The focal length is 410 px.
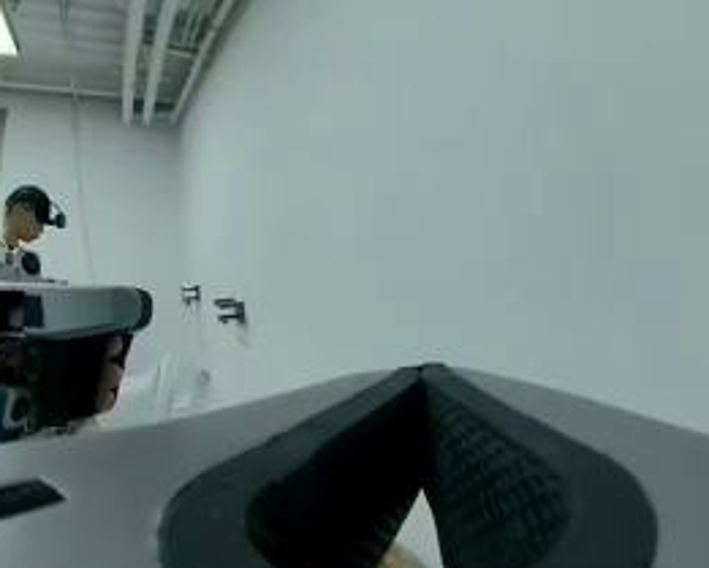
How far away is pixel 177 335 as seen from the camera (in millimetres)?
3446

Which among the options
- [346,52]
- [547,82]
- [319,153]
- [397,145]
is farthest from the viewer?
[319,153]

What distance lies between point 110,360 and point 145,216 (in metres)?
3.604

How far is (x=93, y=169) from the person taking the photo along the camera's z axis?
3290 millimetres

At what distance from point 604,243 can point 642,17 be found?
10.42 inches

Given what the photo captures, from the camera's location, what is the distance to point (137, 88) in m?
2.944

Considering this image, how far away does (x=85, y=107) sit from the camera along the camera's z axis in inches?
128.18

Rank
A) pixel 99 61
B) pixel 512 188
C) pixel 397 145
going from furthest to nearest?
1. pixel 99 61
2. pixel 397 145
3. pixel 512 188

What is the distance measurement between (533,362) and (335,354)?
23.22 inches

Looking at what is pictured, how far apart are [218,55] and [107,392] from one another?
236.3 cm

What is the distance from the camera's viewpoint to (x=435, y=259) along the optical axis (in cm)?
67.7

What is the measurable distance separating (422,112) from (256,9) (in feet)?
4.332

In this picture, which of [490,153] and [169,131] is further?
[169,131]

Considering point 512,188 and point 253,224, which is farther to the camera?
point 253,224

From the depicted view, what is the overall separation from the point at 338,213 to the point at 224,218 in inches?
47.55

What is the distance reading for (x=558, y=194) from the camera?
0.458m

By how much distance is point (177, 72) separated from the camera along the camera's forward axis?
2791 mm

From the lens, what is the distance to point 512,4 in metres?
0.460

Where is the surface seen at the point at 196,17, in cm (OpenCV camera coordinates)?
(-97.5, -146.7, 201.1)

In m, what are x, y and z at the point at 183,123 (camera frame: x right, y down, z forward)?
(-1.536, -1.319, 3.337)

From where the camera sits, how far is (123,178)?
338.5 centimetres

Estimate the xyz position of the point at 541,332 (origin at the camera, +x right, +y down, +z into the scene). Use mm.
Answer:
(239, 72, 512)
